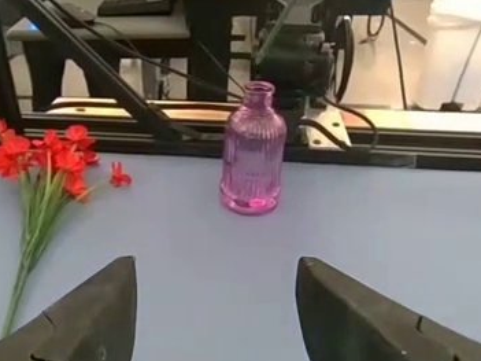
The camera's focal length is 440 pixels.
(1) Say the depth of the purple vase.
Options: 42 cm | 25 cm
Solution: 42 cm
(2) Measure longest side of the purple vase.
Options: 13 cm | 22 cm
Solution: 13 cm
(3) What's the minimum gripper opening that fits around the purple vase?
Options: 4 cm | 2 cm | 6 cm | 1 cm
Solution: 6 cm
